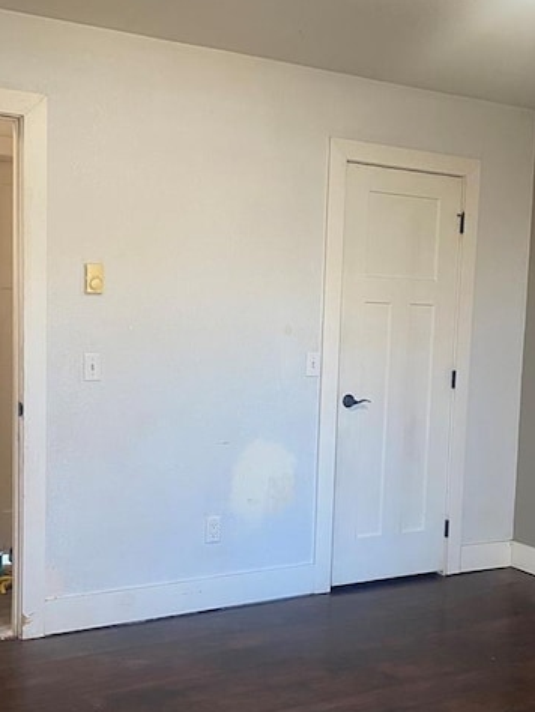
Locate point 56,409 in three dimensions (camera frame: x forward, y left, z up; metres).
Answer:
(3.72, 0.84, -0.22)

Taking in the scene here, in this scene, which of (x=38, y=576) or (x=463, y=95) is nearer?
(x=38, y=576)

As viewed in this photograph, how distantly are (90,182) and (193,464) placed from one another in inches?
49.1

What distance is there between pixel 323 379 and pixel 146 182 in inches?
47.4

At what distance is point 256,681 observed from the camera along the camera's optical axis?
3.33m

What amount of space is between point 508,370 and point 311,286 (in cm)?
132

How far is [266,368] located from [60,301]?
97 centimetres

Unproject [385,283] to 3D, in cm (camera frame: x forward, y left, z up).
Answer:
(446, -58, 35)

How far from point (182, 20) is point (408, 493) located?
2.45 metres

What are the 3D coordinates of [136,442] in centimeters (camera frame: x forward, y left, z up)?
(388, 55, -37)

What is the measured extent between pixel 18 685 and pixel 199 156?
2.21 m

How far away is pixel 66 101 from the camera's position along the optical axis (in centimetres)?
367

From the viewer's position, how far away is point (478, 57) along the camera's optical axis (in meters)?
3.81

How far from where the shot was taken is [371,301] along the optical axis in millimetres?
4429

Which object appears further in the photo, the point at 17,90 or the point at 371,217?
the point at 371,217

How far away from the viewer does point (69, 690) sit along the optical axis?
10.6ft

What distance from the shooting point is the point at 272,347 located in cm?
417

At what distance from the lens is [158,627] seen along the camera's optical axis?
12.7 ft

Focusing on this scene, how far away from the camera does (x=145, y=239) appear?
12.6ft

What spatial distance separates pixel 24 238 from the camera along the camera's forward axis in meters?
3.61
